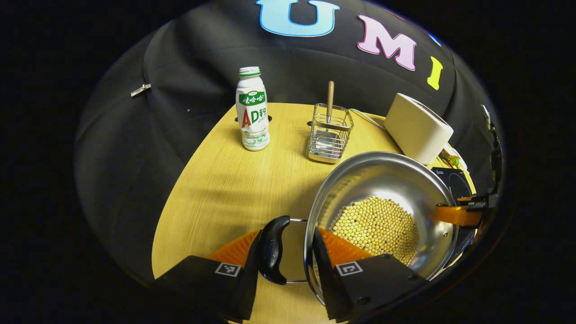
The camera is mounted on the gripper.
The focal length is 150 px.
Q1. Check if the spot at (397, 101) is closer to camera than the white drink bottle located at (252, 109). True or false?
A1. false

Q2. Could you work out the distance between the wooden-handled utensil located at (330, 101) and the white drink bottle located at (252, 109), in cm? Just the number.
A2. 16.2

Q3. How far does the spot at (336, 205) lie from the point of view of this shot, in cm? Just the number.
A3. 18.6

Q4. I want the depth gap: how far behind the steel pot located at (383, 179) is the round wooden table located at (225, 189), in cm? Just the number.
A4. 3.4

